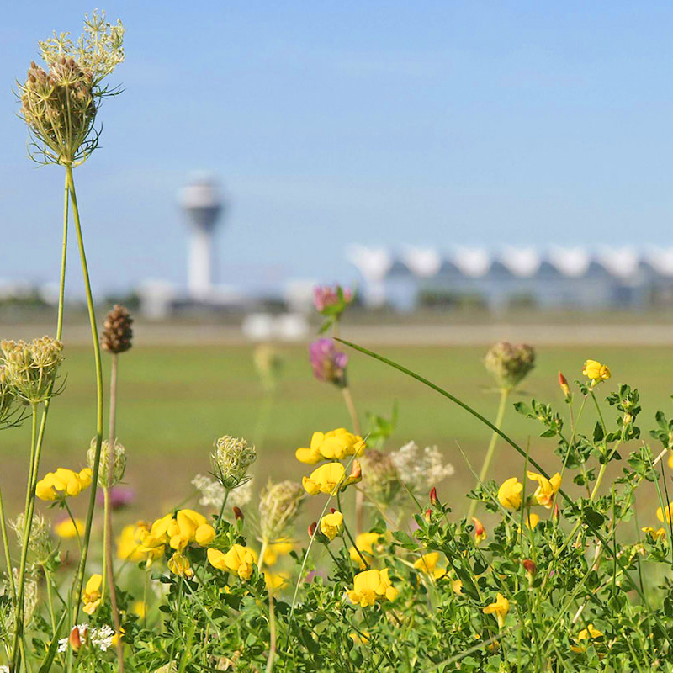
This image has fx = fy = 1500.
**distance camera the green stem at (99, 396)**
0.584 meters.

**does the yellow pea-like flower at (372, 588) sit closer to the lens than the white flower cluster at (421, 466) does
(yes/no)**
Yes.

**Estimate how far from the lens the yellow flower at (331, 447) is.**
0.651 meters.

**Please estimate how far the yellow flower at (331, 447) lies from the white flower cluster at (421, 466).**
0.130 meters.

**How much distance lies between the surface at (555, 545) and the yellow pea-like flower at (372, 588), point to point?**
0.077 meters.

